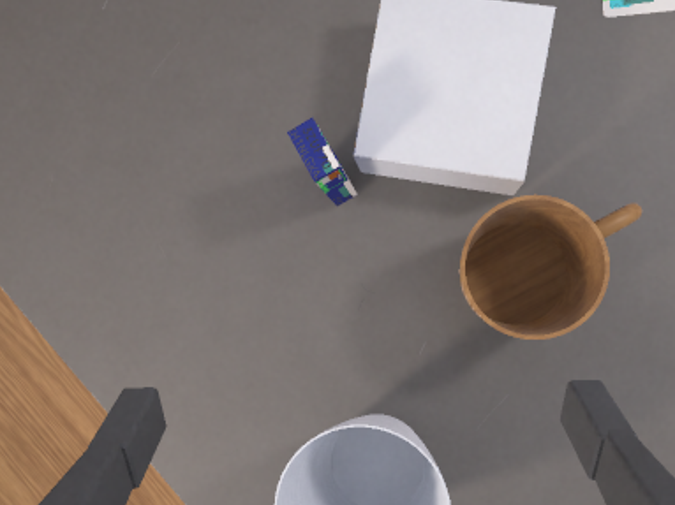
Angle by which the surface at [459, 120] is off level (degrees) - 0 degrees
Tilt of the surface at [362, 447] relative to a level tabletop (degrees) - 0 degrees
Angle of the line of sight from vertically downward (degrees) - 11 degrees
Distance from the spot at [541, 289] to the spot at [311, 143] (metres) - 0.17 meters
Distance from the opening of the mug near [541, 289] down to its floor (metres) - 0.06 meters
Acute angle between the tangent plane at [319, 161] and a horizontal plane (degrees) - 0 degrees
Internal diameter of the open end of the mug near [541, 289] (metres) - 0.07 meters
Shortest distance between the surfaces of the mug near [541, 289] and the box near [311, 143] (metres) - 0.08 meters
